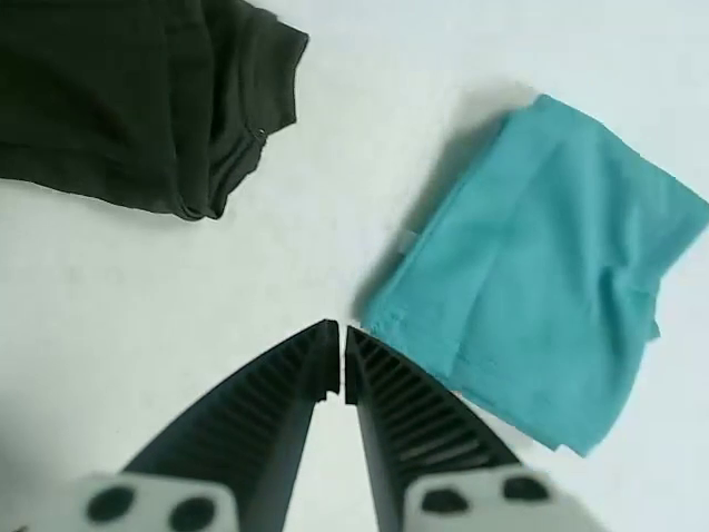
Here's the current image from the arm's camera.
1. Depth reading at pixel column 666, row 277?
Around 309 mm.
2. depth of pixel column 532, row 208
Maybe 268 mm.
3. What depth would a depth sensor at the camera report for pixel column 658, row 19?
That's 295 mm.
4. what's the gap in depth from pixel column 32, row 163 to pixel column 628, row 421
The gap is 87 mm.
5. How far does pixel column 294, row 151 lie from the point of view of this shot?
It's roughly 251 mm from the lens.
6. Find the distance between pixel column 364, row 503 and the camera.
About 272 mm.
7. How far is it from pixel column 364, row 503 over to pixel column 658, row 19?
It's about 327 mm.
